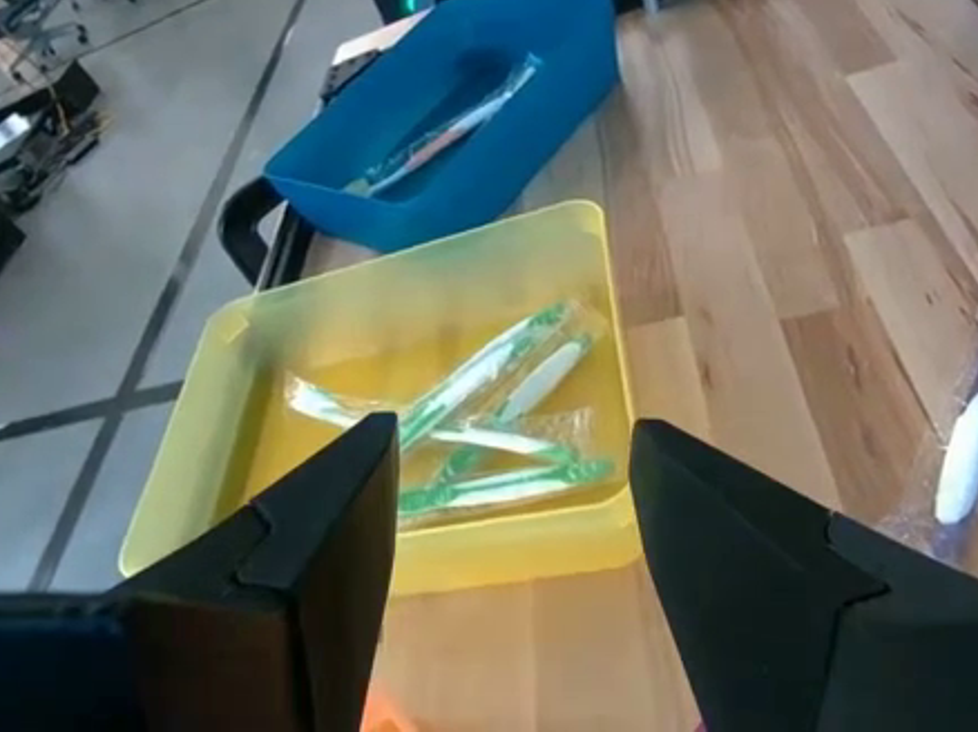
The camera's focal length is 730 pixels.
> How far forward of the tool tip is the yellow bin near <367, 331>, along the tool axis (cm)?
34.5 cm ahead.
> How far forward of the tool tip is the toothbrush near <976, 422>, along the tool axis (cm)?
16.4 cm ahead.
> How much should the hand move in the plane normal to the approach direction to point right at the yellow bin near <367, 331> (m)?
It's 0.067 m to the left and 0.102 m down in the gripper's frame.
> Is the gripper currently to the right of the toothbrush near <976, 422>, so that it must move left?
no
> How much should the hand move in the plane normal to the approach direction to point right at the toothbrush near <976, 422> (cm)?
In the end effector's frame, pointing the fingers straight at the toothbrush near <976, 422> calls for a shift of 20.1 cm to the right and 7.6 cm down.
